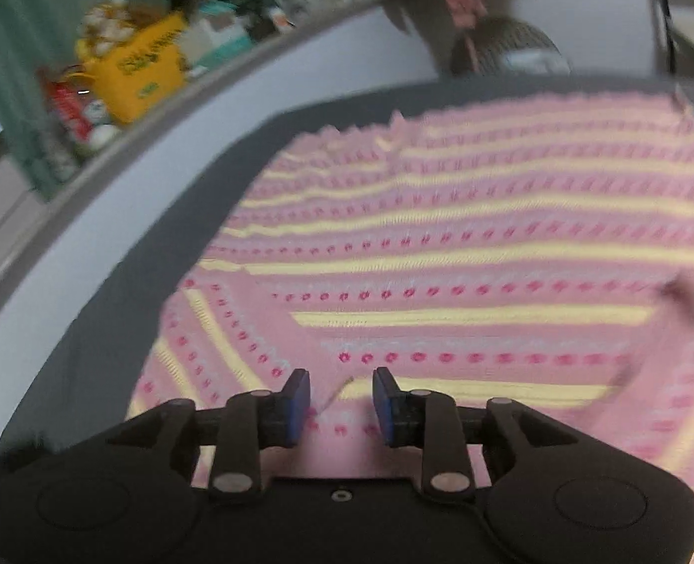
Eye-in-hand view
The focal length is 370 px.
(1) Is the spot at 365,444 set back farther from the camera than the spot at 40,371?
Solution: nope
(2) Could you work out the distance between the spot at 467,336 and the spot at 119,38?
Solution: 107.1 cm
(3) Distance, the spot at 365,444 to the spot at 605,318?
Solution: 14.3 cm
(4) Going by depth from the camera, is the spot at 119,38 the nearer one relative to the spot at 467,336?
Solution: nope
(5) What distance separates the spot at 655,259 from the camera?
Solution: 16.9 cm
